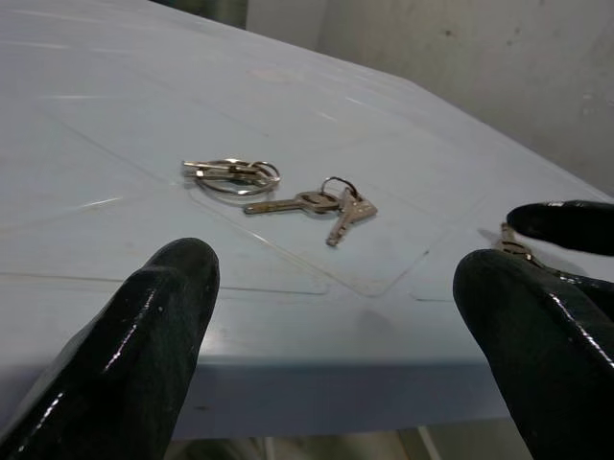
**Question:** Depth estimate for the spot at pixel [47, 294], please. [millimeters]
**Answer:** 119 millimeters.

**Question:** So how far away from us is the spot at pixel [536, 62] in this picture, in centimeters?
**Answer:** 81.5 centimeters.

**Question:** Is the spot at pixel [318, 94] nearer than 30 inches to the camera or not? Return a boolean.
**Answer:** True

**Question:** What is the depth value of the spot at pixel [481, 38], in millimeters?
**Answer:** 851 millimeters.

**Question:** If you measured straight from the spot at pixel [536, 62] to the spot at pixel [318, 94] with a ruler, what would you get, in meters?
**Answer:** 0.625 meters.

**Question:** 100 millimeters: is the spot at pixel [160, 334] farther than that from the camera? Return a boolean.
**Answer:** False

